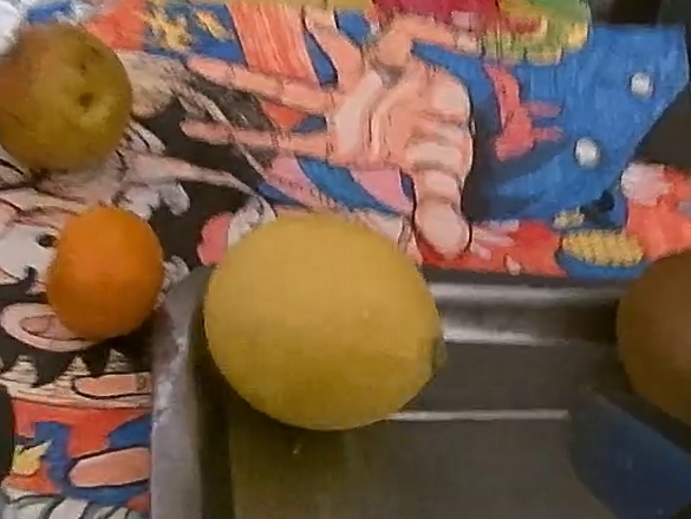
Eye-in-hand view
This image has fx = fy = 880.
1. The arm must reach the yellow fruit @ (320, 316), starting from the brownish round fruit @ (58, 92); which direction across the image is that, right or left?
right
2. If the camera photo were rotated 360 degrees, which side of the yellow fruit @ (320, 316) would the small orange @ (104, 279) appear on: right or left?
left
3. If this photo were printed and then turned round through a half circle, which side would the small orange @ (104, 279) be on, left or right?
right
